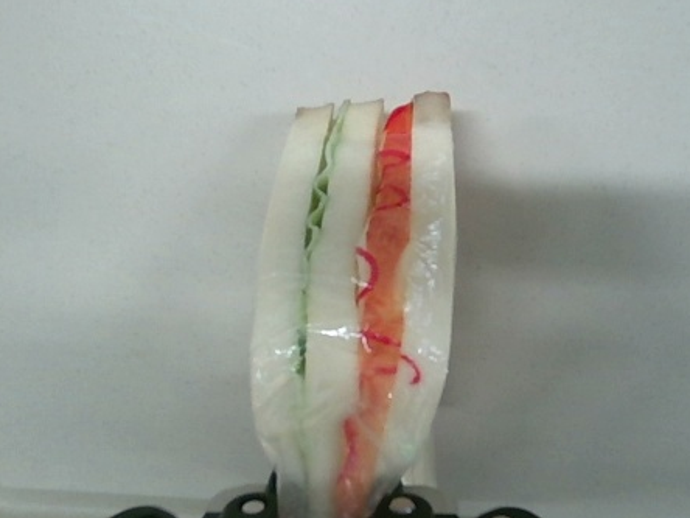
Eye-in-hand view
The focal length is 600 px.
**Question:** How far does the spot at pixel [420, 400] lie from the point of view of this shot? In inches, please. Just the number.
**Answer:** 5.2

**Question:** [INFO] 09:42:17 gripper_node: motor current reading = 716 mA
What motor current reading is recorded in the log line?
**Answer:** The recorded motor current reading is 716 mA.

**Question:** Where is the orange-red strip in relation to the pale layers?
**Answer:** Between two pale layers

**Question:** How far from the camera would you say the spot at pixel [560, 260] is? In inches, please. Just the number.
**Answer:** 8.4

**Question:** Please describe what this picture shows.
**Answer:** The picture shows a sandwich in clear wrapping with green and orange-red fillings, seen against a plain pale background, with black gripper parts at the bottom edge.

**Question:** Range to the sandwich at pixel [355, 336]? In inches, please. Just the number.
**Answer:** 5.2

**Question:** Given 3 inches, is the spot at pixel [552, 260] nearer the camera than that? Reply YES or NO.
**Answer:** NO

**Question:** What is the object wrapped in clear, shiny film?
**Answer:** It is a sandwich.

